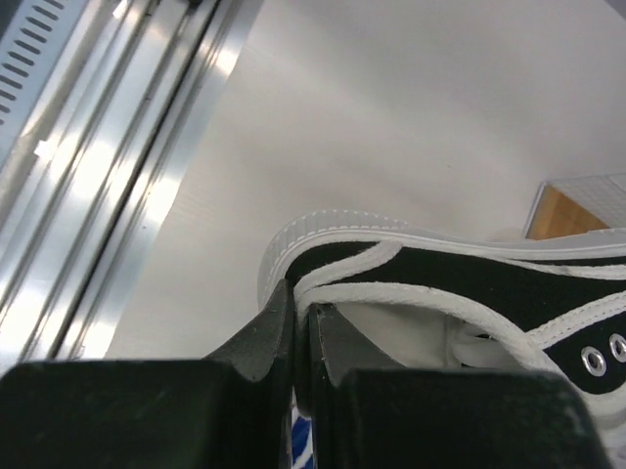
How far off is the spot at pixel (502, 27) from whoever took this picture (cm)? Approx. 49.2 centimeters.
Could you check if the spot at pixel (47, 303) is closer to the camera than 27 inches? Yes.
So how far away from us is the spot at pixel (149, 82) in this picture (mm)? Approx. 345 millimeters.
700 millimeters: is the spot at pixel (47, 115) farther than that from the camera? No.
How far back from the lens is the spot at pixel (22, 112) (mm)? Approx. 311 millimeters.
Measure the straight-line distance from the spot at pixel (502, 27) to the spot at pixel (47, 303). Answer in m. Approx. 0.599 meters.
